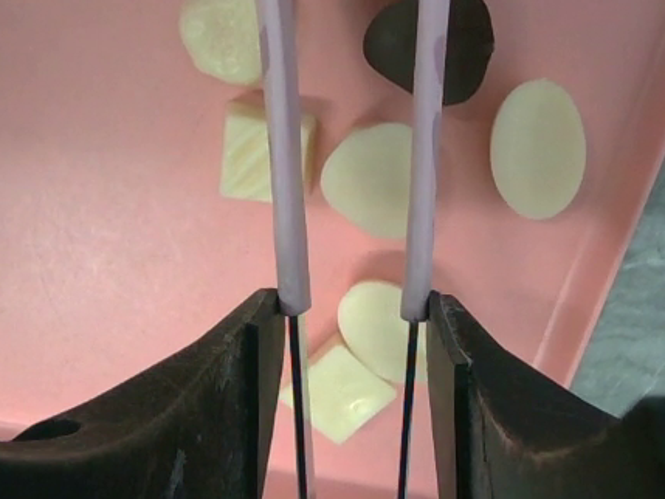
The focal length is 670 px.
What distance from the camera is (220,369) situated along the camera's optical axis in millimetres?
99

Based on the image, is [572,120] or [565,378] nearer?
[572,120]

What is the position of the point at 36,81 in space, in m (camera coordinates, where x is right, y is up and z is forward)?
(-0.083, 0.047, 0.193)

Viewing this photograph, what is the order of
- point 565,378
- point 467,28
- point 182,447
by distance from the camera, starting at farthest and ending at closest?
point 565,378, point 467,28, point 182,447

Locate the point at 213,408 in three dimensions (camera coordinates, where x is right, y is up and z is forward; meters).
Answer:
(-0.016, -0.021, 0.091)

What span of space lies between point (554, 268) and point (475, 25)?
0.284 feet

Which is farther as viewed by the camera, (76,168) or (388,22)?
(76,168)

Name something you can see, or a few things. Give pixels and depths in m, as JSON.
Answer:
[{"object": "chocolate", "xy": [377, 178], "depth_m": 0.188}, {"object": "pink tray", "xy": [24, 197], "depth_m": 0.206}]

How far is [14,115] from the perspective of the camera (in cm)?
19.7

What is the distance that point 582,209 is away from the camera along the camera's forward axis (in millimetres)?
208

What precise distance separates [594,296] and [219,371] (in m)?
0.154

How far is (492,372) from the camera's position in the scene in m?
0.094

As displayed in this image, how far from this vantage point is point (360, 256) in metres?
0.213

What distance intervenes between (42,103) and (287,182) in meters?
0.097

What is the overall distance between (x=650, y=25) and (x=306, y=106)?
104 mm

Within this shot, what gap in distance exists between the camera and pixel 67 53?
191 mm

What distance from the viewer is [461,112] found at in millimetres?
196

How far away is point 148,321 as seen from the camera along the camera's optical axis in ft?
0.726
